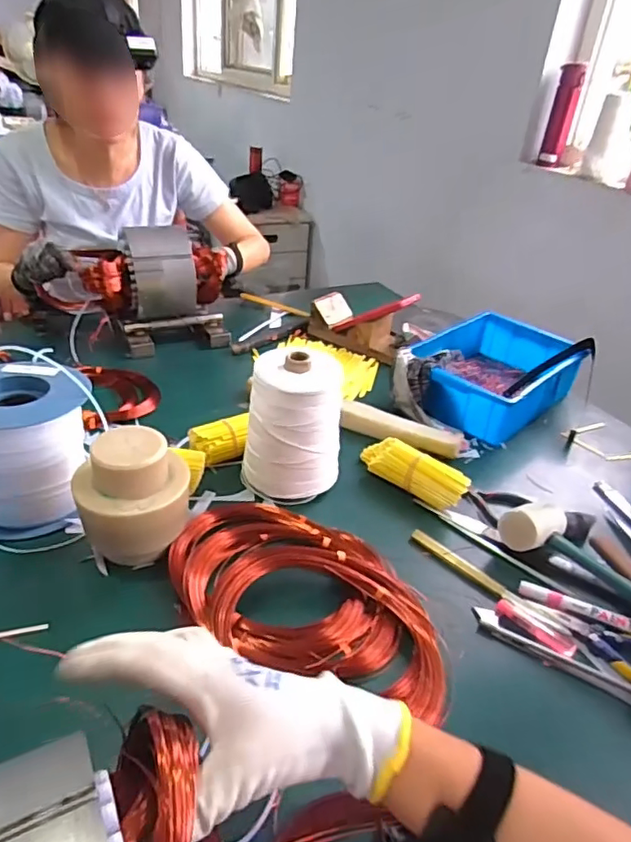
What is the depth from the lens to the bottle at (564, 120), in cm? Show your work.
Opposite edges: (576, 62), (548, 166)
Physical span across the view ≈ 27.4 cm
Span in pixels = √((576 − 548)² + (166 − 62)²) = 108 px
Focal length ≈ 570 px
Distance from the camera = focal length × physical span ÷ span in pixels = 570 × 27.4 ÷ 108 = 144.6 cm
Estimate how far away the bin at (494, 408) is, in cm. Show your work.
Opposite edges: (411, 353), (593, 353)
Physical span across the view ≈ 30.3 cm
Span in pixels = 593 − 411 = 182 px
Distance from the camera = focal length × physical span ÷ span in pixels = 570 × 30.3 ÷ 182 = 94.9 cm
